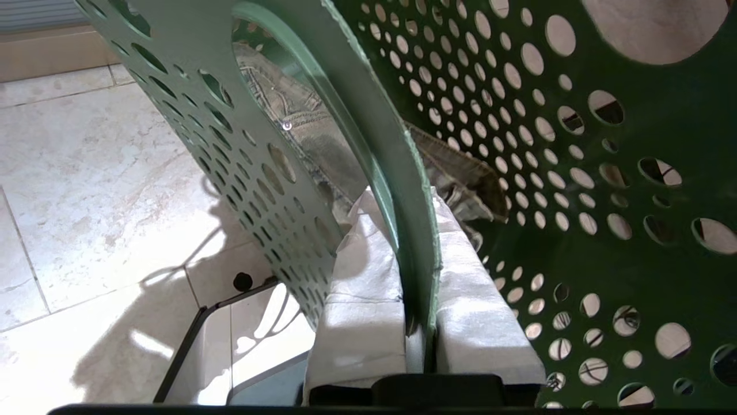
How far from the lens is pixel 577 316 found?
0.667 feet

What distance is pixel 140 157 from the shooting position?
643mm

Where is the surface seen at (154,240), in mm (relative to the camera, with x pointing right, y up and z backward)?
(-362, -49, -630)

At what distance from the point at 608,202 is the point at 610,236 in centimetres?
1.7

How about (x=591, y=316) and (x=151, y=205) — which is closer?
(x=591, y=316)

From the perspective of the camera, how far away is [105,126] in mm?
631

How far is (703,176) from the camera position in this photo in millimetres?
152

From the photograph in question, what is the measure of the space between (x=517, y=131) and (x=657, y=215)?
0.277 ft

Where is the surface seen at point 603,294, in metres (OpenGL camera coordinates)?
(0.118, -0.042, -0.190)

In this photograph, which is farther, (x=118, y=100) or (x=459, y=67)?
(x=118, y=100)

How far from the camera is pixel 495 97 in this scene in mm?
225

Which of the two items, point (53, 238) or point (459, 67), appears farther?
point (53, 238)

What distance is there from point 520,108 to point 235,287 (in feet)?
1.886

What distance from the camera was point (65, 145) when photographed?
0.610 metres

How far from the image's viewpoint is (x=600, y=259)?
0.194 meters

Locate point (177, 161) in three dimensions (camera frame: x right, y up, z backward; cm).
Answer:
(-33.9, 8.7, -66.1)

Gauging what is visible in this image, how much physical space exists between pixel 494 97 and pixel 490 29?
0.126ft

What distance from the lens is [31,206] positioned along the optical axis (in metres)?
0.586

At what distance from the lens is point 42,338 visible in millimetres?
561

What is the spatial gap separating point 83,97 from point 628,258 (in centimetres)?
77.8

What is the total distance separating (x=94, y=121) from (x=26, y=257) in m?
0.236
